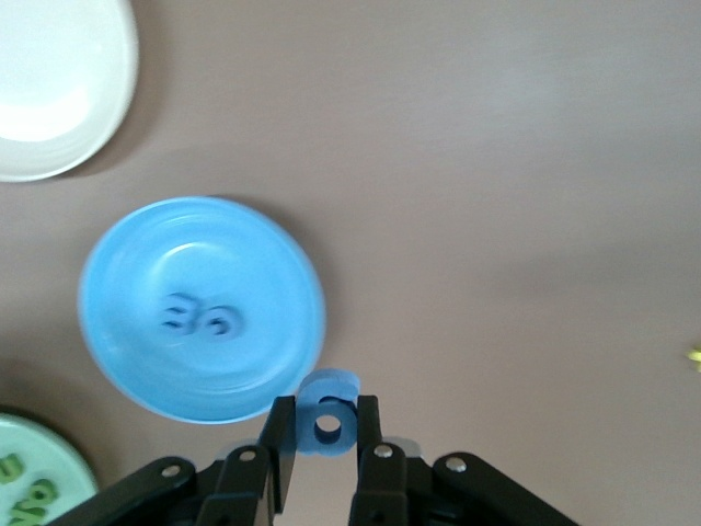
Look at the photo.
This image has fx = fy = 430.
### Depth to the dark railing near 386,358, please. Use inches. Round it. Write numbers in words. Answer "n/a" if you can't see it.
n/a

